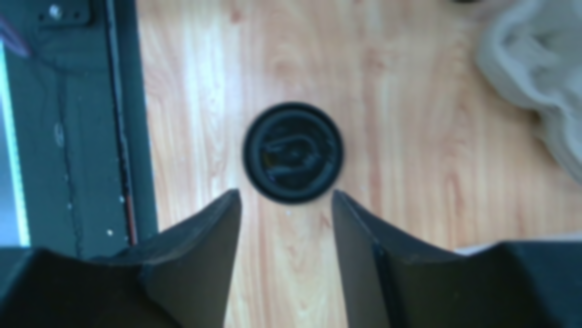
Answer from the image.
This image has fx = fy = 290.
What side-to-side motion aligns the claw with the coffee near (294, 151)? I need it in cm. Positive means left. -0.6
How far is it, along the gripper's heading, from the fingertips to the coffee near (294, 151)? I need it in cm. 7.8
